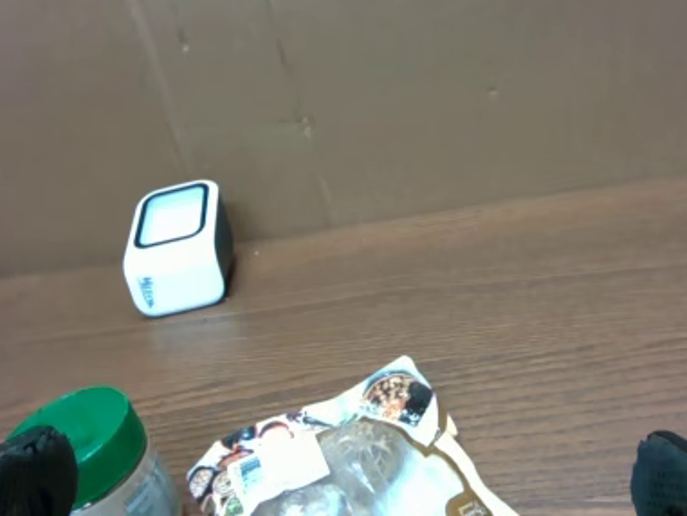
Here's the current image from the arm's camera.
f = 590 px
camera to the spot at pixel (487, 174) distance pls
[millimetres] 591 millimetres
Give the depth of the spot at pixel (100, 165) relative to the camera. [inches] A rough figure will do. 27 inches
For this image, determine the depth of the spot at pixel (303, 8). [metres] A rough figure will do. 0.55 metres
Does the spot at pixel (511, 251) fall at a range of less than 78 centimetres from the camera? yes
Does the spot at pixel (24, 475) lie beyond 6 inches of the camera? no
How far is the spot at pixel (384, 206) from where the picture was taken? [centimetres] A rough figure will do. 63 centimetres
